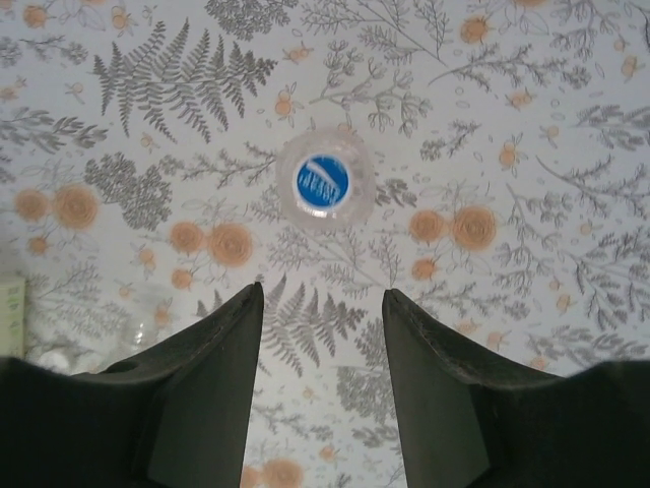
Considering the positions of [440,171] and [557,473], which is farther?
[440,171]

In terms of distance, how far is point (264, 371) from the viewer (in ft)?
1.249

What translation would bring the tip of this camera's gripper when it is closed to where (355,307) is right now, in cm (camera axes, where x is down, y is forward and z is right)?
(4.0, 21.7, 2.8)

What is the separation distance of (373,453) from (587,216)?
29.6cm

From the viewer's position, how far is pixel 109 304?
0.377m

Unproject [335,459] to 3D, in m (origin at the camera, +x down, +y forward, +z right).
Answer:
(0.214, 0.393, 0.009)

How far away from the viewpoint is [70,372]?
387 mm

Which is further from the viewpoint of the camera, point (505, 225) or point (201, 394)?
point (505, 225)

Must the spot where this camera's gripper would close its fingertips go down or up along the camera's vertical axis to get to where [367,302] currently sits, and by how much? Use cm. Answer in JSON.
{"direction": "down", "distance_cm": 3.6}

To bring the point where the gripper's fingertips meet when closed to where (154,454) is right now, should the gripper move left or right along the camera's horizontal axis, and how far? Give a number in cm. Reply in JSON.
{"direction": "left", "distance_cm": 2.5}

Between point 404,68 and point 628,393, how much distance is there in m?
0.338

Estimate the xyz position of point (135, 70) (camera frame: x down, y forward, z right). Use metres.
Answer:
(-0.148, 0.341, -0.165)

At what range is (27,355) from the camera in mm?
390

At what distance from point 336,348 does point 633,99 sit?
0.329 metres

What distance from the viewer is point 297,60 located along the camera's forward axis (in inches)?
13.12

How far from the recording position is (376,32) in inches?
12.86

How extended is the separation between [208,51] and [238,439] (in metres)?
0.322

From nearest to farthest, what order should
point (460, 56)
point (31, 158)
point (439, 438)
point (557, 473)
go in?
point (557, 473) → point (439, 438) → point (460, 56) → point (31, 158)

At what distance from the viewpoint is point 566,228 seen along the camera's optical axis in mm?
345

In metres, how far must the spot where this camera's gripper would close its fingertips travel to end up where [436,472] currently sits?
0.078

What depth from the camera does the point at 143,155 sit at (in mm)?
352

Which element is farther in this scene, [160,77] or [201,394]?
[160,77]

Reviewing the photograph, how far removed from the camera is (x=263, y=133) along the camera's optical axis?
34.4 centimetres

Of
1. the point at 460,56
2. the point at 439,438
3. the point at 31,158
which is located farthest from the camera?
the point at 31,158

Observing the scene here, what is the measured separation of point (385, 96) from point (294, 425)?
31.7cm

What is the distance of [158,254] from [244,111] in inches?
5.96

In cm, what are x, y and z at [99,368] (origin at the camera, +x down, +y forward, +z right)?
(12.4, 38.8, -22.3)
